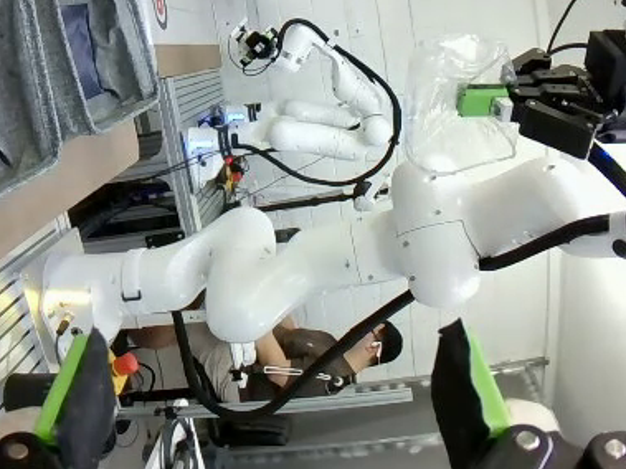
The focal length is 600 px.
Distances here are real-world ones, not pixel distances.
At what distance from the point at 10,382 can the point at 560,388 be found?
3.727 metres

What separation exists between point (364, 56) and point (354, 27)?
0.634 feet

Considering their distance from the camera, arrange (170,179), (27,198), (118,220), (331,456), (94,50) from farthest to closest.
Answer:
(331,456)
(118,220)
(170,179)
(94,50)
(27,198)

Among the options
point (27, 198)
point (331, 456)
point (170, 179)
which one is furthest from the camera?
point (331, 456)

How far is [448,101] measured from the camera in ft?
1.472

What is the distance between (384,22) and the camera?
3.502m

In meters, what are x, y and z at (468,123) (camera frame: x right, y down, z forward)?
(0.123, -0.085, 0.455)

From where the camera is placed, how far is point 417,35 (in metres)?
3.516

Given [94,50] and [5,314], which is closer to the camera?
[5,314]

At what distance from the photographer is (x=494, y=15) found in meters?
3.461

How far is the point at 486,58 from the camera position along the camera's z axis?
1.458 feet

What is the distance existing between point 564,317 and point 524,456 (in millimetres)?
3955

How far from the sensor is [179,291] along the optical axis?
0.939 meters

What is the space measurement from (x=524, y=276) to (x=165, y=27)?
113.55 inches

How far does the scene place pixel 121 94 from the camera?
0.958 m

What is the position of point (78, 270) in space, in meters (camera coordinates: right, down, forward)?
(-0.392, 0.064, 0.954)

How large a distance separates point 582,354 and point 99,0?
3.389 meters

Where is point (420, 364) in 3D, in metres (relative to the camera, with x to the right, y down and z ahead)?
(0.748, 0.893, 4.037)

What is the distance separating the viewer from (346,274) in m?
0.914

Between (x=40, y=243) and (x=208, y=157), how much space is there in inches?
45.31

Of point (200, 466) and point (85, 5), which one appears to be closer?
point (85, 5)

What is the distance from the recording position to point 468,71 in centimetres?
43.9
